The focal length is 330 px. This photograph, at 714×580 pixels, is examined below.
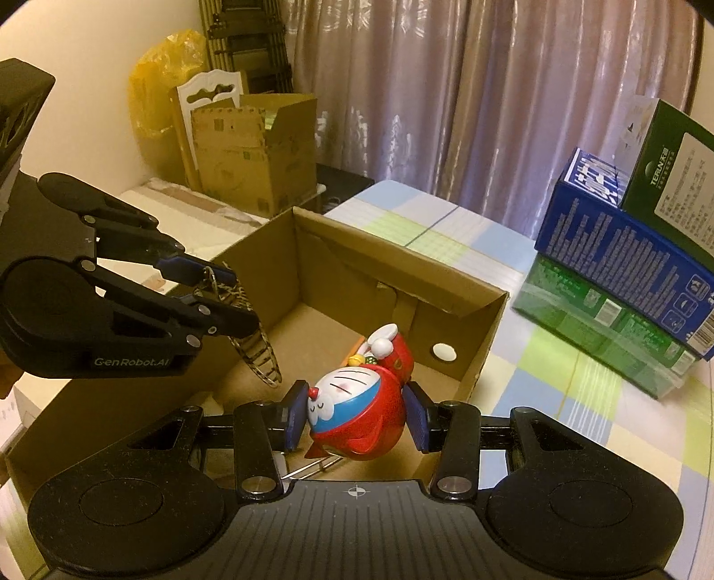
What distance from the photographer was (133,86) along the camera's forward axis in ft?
2.963

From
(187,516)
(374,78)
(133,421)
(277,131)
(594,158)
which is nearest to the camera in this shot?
(187,516)

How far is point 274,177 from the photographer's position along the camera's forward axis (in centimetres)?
100.9

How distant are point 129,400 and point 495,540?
26.9 centimetres

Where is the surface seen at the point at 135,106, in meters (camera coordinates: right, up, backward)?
(-0.924, 0.842, -0.972)

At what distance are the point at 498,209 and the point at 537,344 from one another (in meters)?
1.154

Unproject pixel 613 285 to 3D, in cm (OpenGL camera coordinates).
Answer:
(28.0, 2.5, -28.6)

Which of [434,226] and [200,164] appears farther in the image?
[200,164]

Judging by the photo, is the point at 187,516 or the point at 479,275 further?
the point at 479,275

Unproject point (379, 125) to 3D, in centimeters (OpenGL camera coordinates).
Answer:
(10.8, 86.7, -141.3)

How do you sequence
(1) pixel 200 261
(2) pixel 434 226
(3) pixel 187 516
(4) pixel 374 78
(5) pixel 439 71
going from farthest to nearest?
(4) pixel 374 78 → (5) pixel 439 71 → (2) pixel 434 226 → (1) pixel 200 261 → (3) pixel 187 516

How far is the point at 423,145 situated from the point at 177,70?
110.3 cm

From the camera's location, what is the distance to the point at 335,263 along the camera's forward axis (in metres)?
0.319

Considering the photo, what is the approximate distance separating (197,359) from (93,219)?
17.7cm

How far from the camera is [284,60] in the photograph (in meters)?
1.400

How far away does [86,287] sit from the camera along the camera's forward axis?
95 millimetres

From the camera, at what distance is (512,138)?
1.099 m

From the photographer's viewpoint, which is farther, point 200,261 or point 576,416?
point 576,416

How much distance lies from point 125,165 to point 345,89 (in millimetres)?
1096

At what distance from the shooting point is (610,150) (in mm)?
852

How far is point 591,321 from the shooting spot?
32.6 centimetres

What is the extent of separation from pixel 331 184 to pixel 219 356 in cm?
138.6

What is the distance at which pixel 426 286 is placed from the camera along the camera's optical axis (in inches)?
10.62
